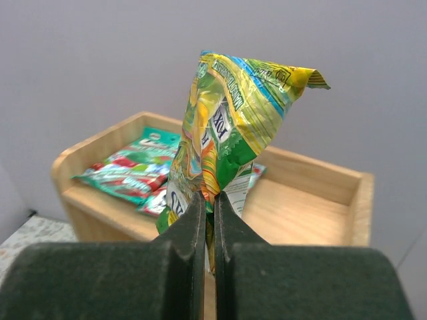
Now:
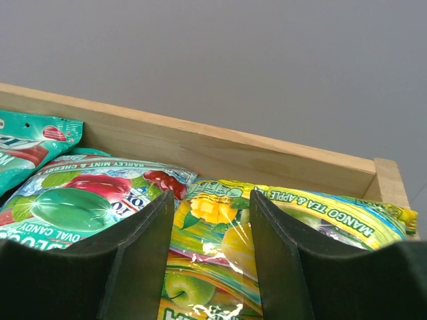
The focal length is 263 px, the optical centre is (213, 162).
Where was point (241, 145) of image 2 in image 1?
[291, 159]
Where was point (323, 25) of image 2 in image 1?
[349, 93]
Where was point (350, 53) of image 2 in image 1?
[368, 112]
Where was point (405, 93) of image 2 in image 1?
[410, 141]
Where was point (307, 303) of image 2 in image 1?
on the gripper
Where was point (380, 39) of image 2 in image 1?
[388, 104]
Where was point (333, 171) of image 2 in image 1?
[338, 176]
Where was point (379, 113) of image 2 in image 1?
[391, 153]
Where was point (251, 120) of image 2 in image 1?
[297, 150]
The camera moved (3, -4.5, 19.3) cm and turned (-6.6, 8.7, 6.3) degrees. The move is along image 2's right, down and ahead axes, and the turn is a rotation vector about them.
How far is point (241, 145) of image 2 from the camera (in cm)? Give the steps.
In image 1: (291, 159)
Lens distortion: small
Without the rotation = (291, 159) rotated by (6.6, -8.7, -6.3) degrees = (247, 123)
Disparity in y = 123 - 145 = -22 px
Pixels from centre = 123 - 162 = -39 px
Depth = (focal length * move down - pixels from centre * move ahead) / disparity = (263 * (-4.5) - (-39) * 19.3) / (-22) = (-1183.5 - (-752.7)) / (-22) = -430.8 / (-22) = 19.6 cm
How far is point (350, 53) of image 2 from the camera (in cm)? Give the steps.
In image 1: (368, 112)
Lens distortion: small
Without the rotation = (368, 112) rotated by (6.6, -8.7, -6.3) degrees = (315, 71)
Disparity in x = 315 - 350 = -35 px
Pixels from centre = 315 - 213 = 102 px
Depth = (focal length * move right - pixels from centre * move ahead) / disparity = (263 * 3 - 102 * 19.3) / (-35) = (789 - 1968.6) / (-35) = -1179.6 / (-35) = 33.7 cm
